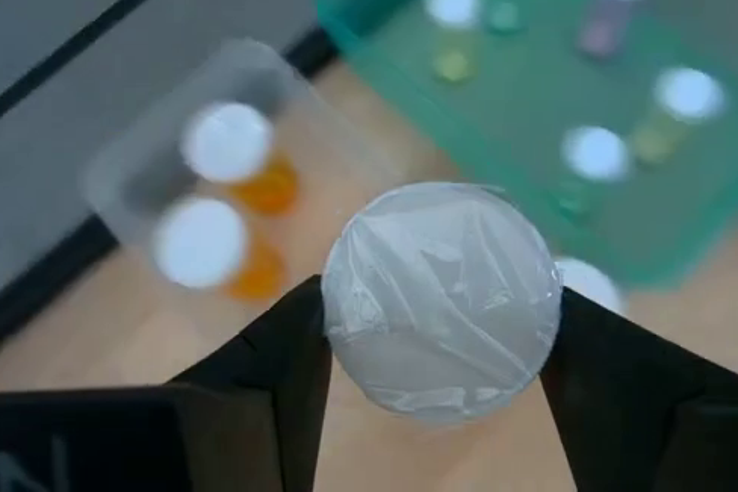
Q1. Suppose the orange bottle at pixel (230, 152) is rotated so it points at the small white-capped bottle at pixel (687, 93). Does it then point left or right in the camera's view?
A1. right

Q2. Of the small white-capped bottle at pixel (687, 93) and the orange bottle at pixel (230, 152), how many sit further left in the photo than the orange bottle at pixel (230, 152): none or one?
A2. none

